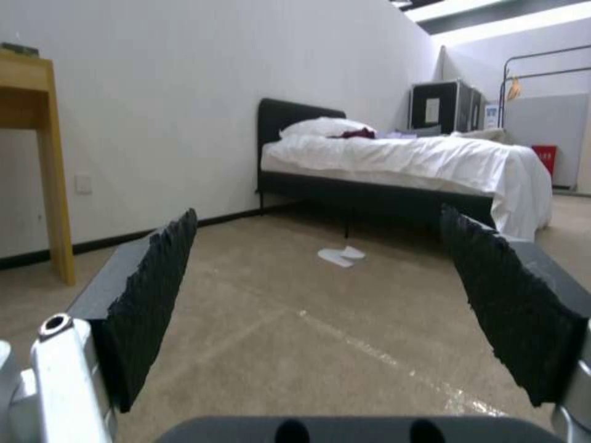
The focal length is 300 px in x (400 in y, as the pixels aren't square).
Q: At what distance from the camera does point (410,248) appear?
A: 6.7 ft
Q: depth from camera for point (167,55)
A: 7.0 ft
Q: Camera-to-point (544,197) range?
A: 7.7 ft
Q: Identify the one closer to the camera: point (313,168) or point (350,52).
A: Point (313,168)
